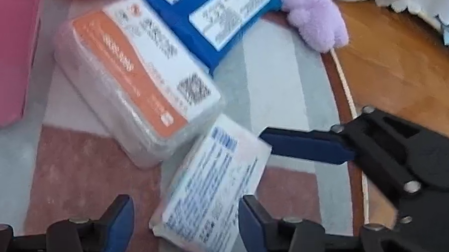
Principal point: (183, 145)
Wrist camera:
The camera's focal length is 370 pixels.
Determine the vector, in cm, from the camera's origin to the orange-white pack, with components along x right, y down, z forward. (-1.9, -1.7, 18.6)
